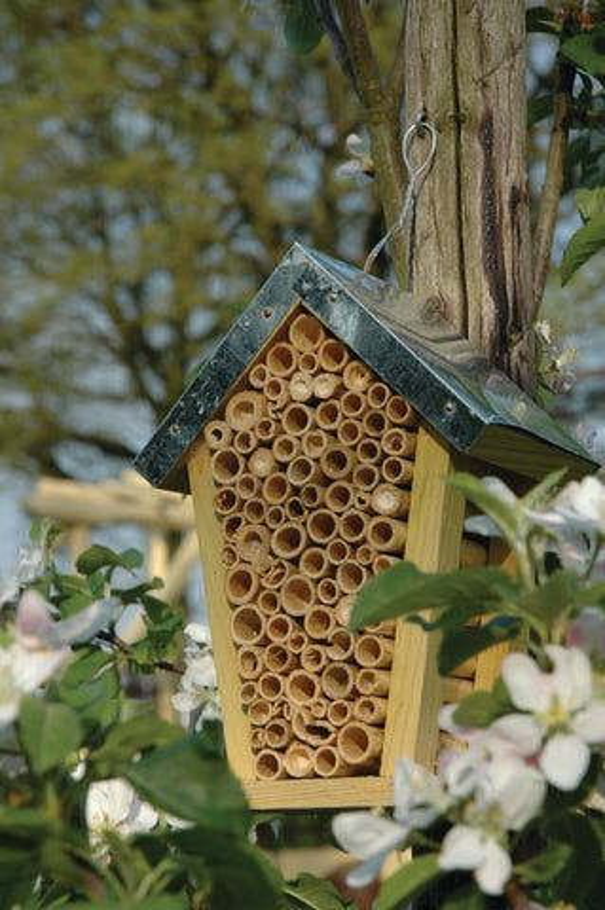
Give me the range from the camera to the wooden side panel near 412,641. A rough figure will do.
Approximately 0.77 m.

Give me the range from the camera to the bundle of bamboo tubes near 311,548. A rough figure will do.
Approximately 0.79 m.

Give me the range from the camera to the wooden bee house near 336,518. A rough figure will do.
Approximately 0.78 m.

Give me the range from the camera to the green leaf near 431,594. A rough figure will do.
Approximately 0.63 m.

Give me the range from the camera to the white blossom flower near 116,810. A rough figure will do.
Approximately 0.85 m.

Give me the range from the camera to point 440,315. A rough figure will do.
Approximately 0.84 m.

